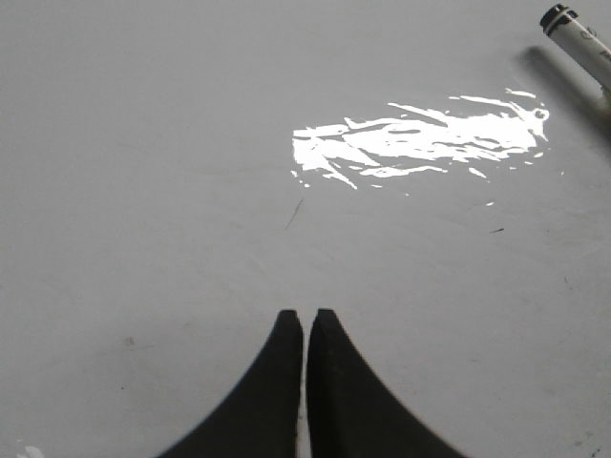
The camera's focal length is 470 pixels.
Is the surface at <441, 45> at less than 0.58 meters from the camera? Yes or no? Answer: yes
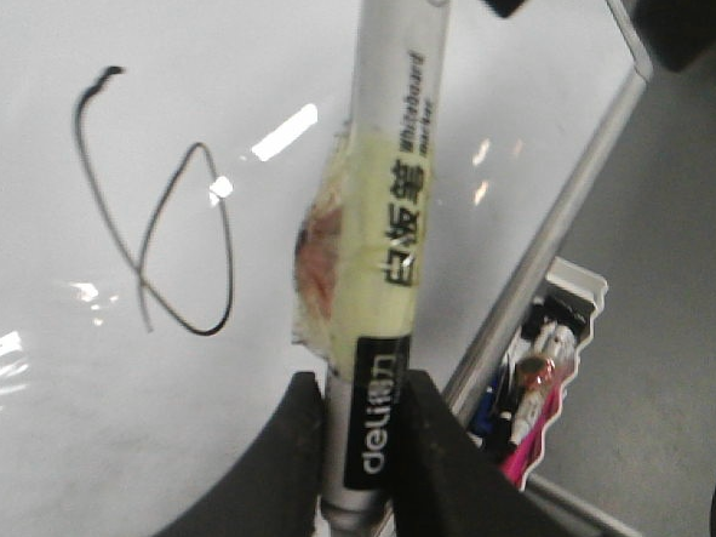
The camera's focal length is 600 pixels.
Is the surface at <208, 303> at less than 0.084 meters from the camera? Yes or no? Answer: no
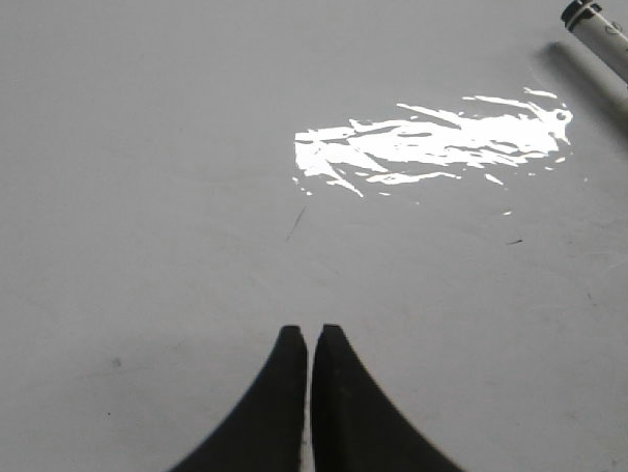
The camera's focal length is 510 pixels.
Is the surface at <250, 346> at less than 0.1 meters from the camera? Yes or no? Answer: no
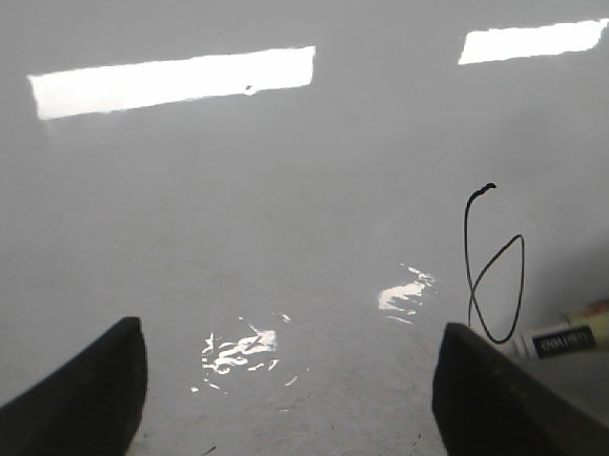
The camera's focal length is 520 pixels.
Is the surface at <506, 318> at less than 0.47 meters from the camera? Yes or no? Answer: yes
